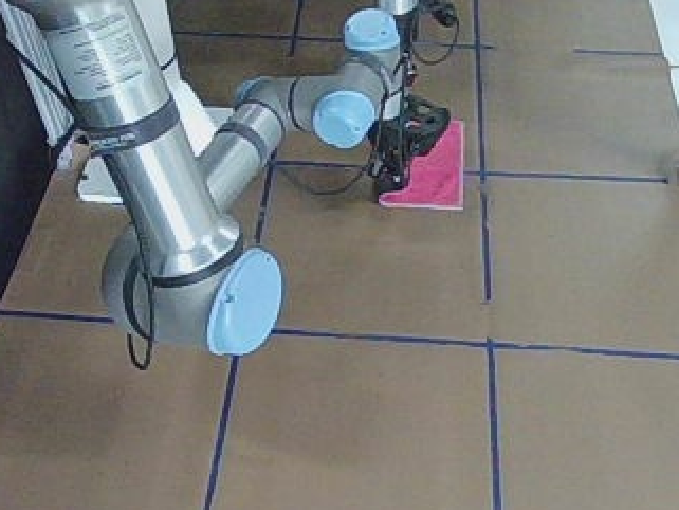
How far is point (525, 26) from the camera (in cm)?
175.4
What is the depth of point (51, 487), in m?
1.098
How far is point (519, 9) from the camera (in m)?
1.789
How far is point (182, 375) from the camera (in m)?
1.207
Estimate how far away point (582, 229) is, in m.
1.392
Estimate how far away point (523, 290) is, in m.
1.307
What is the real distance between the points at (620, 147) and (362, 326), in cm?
67.1
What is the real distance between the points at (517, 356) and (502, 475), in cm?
20.9
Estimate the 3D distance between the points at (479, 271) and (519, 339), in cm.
15.3
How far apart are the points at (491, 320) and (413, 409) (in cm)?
21.7
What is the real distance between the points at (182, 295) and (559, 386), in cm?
63.6
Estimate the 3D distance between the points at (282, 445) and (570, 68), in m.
1.070
